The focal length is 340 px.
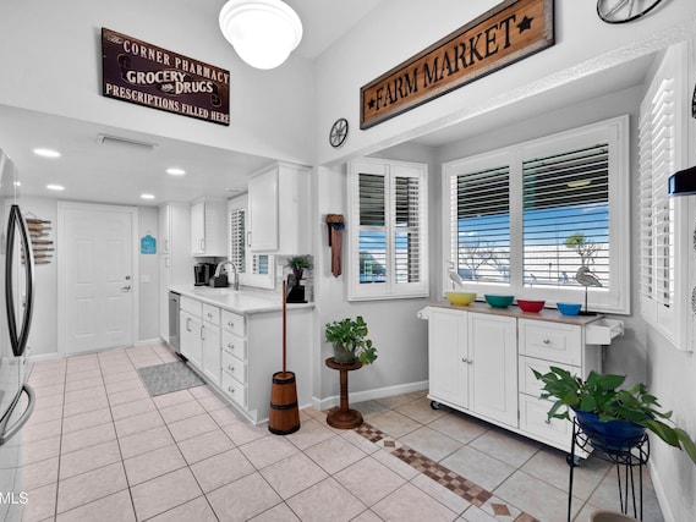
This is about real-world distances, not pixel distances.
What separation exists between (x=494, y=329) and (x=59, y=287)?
5321mm

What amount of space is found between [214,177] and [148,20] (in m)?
1.48

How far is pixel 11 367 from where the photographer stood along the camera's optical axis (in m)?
1.32

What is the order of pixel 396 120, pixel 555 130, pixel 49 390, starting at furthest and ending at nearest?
pixel 49 390 → pixel 555 130 → pixel 396 120

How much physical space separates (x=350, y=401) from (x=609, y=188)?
2648 millimetres

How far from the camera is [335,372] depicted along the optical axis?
3.09 m

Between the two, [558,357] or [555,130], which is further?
[555,130]

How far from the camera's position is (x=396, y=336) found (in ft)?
11.1

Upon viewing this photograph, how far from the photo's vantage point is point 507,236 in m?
3.12

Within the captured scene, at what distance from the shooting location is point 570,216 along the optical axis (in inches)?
107

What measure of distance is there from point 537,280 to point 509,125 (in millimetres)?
1358

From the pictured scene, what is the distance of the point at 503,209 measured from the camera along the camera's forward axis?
3.13 metres

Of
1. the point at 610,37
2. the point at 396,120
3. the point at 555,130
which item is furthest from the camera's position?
the point at 555,130

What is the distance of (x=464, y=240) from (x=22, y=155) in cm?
386

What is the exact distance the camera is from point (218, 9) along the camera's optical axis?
2362 millimetres

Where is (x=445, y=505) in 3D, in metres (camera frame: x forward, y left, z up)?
(1.88, -0.52, -1.32)

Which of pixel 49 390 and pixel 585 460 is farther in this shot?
pixel 49 390

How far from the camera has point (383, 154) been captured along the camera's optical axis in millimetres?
3322

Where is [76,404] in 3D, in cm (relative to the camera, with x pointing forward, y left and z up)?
(307, 253, -133)

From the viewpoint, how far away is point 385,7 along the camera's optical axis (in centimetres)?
236

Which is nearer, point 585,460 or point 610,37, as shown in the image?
point 610,37

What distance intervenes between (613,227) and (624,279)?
1.19 feet

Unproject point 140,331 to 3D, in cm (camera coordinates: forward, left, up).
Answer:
(507, 317, -108)
